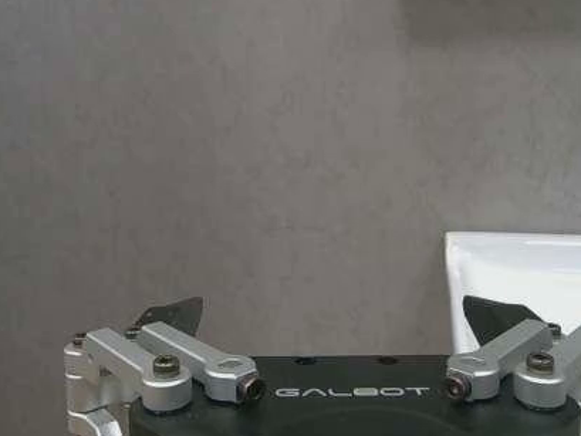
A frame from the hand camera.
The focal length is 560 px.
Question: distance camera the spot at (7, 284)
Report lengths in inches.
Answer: Roughly 12.2 in from the viewpoint.

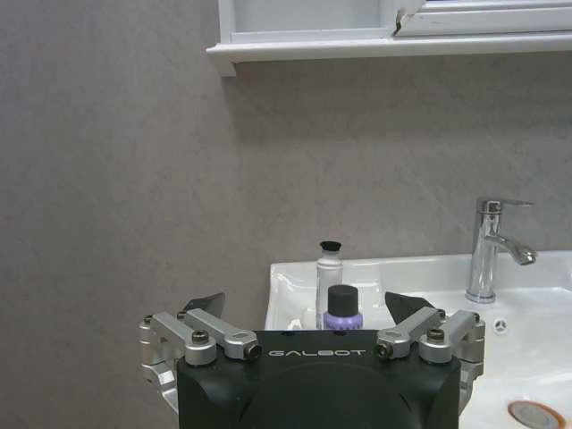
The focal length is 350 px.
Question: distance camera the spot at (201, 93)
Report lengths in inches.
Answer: Roughly 26.1 in from the viewpoint.

